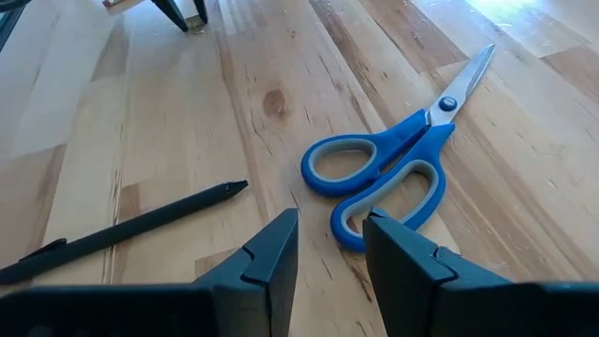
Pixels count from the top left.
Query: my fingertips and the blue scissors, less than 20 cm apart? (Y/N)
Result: Y.
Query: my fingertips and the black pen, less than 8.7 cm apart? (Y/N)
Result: N.
